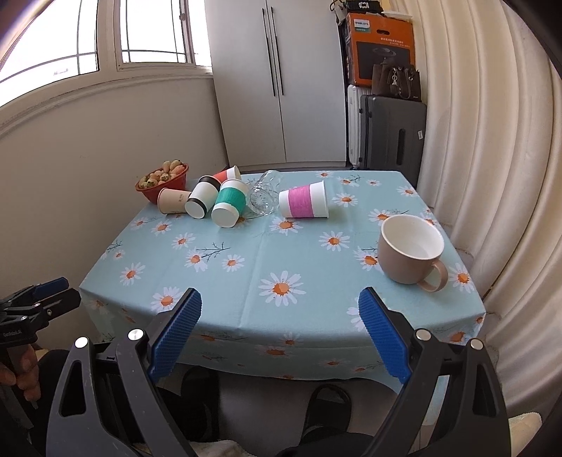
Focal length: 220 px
[request] Which arrow key, left or right, moves a cursor on this image from the green-banded paper cup seen at <229, 207> toward the tan cup seen at <410, 245>?
[reply] right
[request] If this photo were flipped top-to-bottom, on which side would the tan cup seen at <410, 245> appear, right or left?
[reply] right
